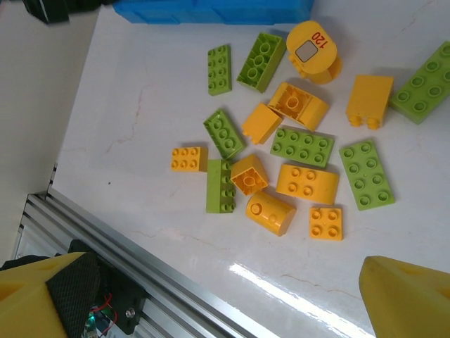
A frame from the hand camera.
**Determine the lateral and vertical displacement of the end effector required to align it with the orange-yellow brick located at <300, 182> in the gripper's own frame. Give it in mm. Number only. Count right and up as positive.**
(76, -69)

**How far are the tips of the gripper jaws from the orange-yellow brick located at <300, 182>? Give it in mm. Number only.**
208

